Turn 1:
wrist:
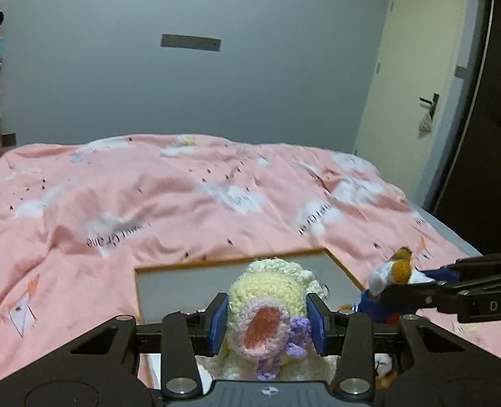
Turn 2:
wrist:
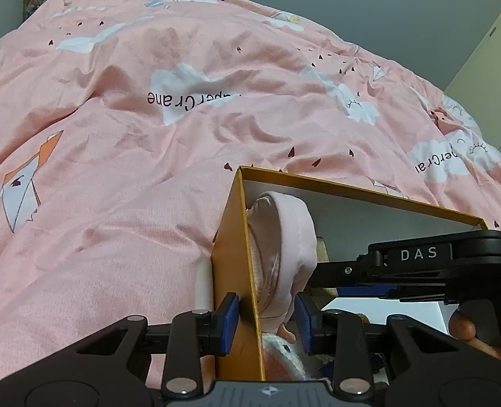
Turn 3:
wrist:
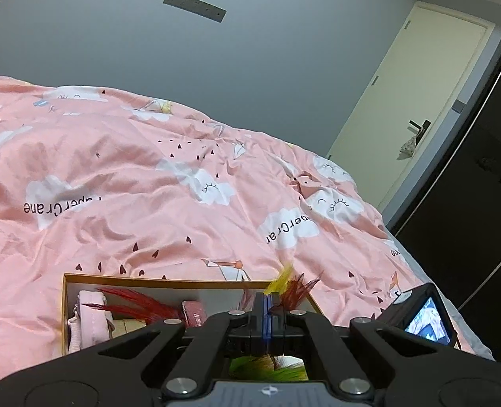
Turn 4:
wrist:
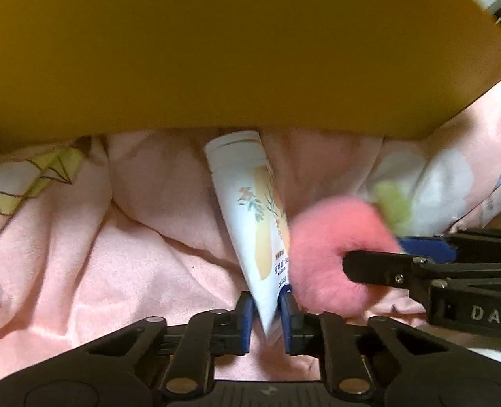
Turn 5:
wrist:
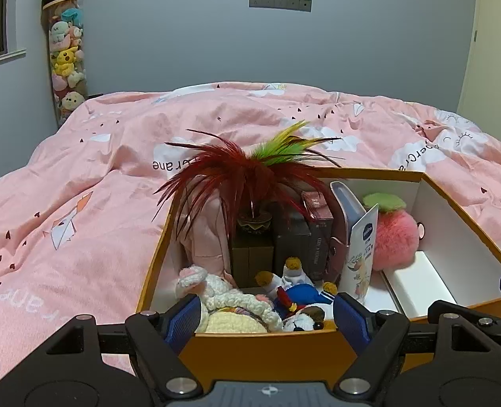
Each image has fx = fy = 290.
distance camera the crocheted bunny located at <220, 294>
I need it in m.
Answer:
Its depth is about 0.22 m.
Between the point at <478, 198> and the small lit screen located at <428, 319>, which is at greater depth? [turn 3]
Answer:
Looks like the point at <478, 198>.
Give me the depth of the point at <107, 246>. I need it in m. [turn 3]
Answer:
Maybe 0.43 m.
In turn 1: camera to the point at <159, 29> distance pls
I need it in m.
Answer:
The point at <159, 29> sits about 1.71 m away.
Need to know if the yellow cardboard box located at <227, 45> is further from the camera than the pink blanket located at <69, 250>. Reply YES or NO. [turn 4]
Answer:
NO.
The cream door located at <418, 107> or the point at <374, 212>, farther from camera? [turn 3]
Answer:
The cream door located at <418, 107> is more distant.
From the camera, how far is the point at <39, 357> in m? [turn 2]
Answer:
Around 0.11 m.
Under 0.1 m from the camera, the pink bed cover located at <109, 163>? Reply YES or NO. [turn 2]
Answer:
NO.
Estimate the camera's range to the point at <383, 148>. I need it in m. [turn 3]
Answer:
It's 2.28 m away.
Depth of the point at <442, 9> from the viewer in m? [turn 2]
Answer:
It's 1.52 m away.
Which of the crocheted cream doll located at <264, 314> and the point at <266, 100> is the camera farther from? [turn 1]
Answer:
The point at <266, 100> lies farther out.
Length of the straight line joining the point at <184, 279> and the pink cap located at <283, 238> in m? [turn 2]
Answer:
Around 0.09 m, point to point.
